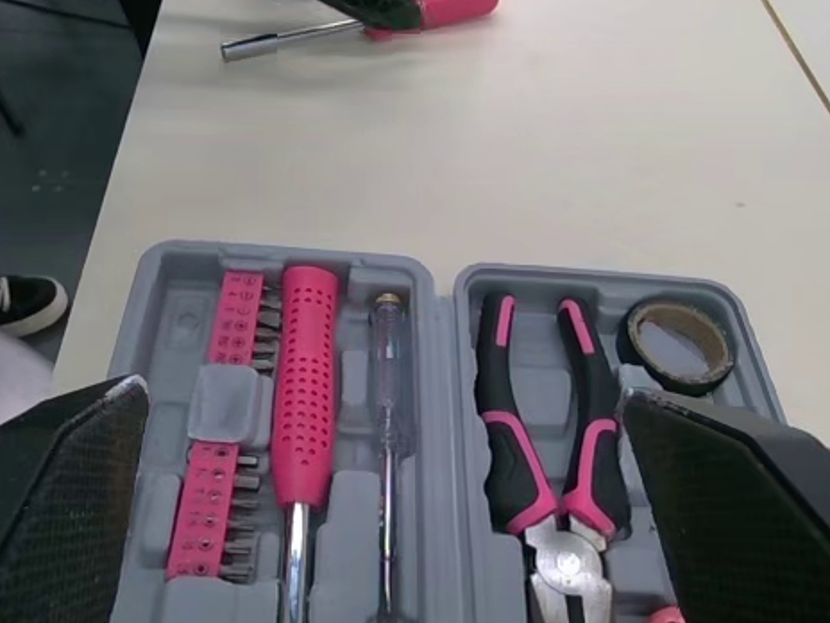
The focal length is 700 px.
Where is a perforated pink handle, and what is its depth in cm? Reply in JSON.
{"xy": [304, 389], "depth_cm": 24.9}
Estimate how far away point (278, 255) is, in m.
0.28
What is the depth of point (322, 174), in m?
0.33
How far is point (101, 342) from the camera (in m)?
0.28
